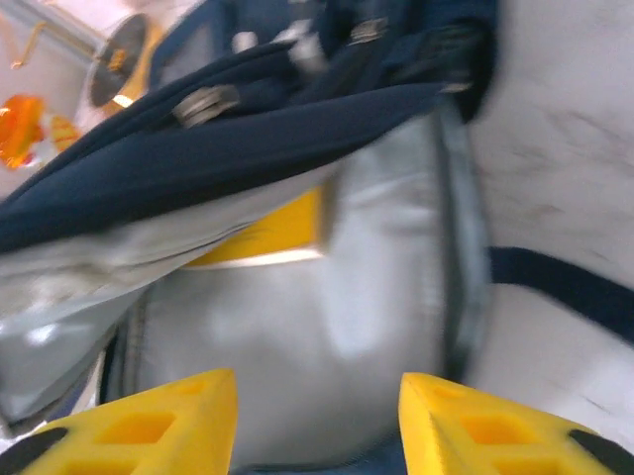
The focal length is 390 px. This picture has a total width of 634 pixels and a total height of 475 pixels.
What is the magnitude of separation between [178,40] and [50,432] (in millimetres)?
384

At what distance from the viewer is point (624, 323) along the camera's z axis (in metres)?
0.178

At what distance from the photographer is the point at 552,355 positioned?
19.2cm

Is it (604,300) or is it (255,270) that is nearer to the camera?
(604,300)

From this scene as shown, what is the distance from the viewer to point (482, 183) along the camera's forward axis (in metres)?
0.234

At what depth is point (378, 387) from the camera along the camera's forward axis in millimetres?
224

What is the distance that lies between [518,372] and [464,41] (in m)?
0.168

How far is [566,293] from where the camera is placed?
0.640 feet

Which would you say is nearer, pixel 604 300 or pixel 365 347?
pixel 604 300

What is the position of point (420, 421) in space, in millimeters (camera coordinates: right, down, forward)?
(21, 36, 78)

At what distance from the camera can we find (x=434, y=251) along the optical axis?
0.233 meters

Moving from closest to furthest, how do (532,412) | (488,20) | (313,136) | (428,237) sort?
(532,412) → (313,136) → (488,20) → (428,237)

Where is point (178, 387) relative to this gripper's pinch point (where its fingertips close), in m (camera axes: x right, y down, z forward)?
(-0.029, -0.006, -0.013)

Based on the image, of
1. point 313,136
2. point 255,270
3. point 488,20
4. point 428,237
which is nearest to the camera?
point 313,136

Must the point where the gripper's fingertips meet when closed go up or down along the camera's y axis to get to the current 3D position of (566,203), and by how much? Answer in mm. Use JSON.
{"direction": "up", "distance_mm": 56}

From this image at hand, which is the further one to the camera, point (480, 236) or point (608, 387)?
point (480, 236)

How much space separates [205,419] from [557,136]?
0.232 metres

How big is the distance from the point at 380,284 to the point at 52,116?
0.475 m

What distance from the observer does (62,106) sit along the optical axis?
0.699 m

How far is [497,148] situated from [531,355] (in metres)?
0.120

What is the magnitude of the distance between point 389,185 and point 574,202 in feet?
0.339

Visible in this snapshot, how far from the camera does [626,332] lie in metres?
0.178

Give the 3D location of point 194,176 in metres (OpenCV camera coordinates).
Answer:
(-0.042, -0.022, 0.133)

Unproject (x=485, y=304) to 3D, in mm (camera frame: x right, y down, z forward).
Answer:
(94, 35, 215)

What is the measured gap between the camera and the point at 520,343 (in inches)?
7.91

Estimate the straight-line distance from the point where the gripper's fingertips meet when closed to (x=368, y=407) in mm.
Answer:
147

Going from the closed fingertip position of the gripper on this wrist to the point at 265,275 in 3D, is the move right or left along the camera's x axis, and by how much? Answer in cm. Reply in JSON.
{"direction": "left", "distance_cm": 4.0}
